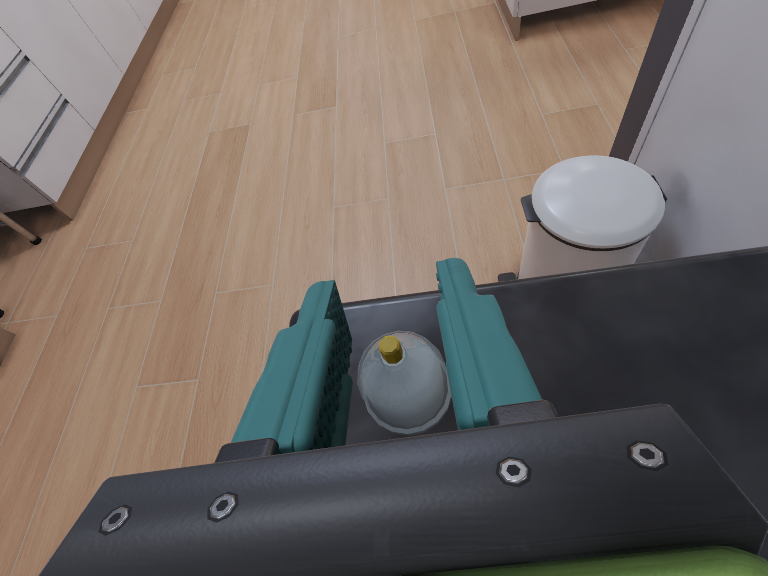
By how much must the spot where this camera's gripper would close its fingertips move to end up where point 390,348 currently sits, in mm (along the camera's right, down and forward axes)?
(0, 22, 30)

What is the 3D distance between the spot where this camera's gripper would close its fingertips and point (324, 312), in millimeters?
33

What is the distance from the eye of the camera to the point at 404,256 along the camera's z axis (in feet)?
4.242

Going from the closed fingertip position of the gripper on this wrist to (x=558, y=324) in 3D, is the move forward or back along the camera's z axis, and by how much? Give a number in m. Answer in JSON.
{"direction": "forward", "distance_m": 0.090}

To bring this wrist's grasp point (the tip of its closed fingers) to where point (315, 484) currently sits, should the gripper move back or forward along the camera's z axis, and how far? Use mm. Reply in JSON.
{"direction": "back", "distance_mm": 92}

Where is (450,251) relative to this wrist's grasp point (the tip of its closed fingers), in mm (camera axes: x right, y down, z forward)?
(205, -120, 1118)

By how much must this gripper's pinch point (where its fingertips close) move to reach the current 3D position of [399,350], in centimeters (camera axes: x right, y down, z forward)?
(0.4, 2.3, 3.1)

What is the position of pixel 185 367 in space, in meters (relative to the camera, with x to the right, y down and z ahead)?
(-0.597, 0.239, 1.223)

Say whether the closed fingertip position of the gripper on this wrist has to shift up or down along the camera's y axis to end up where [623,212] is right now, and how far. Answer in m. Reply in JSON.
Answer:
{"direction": "up", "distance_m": 0.150}

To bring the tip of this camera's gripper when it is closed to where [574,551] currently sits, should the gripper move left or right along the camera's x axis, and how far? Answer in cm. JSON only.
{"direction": "right", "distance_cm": 1.9}

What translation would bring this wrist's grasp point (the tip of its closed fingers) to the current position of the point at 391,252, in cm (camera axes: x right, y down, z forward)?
(2.1, -12.0, 115.7)

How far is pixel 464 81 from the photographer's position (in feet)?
5.627

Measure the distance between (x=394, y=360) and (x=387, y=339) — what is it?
11 millimetres

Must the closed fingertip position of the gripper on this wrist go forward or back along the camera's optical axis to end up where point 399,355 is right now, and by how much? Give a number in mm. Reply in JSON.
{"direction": "forward", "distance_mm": 35}

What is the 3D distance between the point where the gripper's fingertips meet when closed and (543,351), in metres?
0.126

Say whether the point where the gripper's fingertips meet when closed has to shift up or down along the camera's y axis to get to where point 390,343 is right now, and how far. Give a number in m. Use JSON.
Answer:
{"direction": "down", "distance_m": 0.020}

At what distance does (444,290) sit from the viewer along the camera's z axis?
4.92 inches

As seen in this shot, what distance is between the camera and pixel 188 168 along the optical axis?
1743 mm
